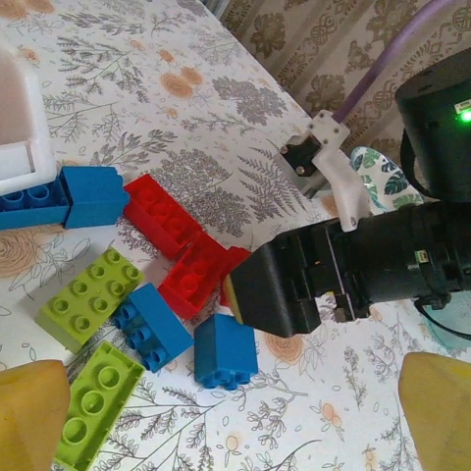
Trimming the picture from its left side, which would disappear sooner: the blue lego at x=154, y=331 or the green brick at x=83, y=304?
the green brick
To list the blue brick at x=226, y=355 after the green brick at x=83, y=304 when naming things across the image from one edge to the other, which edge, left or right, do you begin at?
left
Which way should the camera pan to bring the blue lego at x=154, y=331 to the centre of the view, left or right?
left
